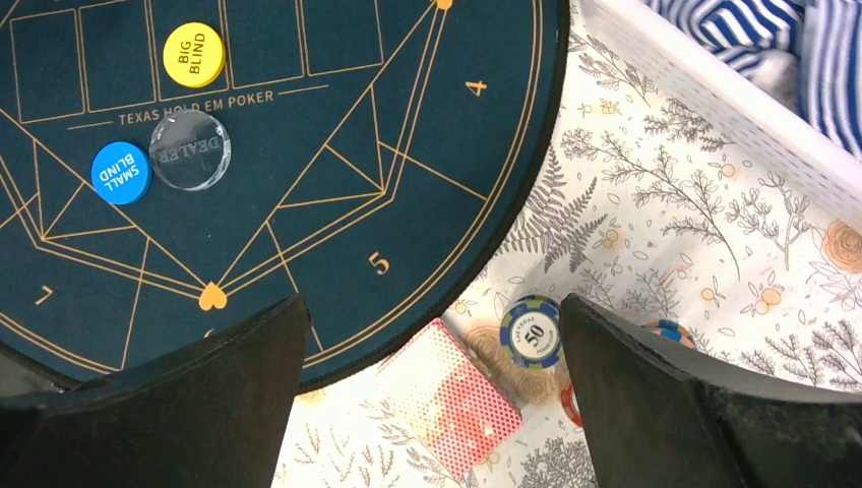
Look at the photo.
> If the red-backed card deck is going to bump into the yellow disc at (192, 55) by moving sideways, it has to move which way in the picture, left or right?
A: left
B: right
A
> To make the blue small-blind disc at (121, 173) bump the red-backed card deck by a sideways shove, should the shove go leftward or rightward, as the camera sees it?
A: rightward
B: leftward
A
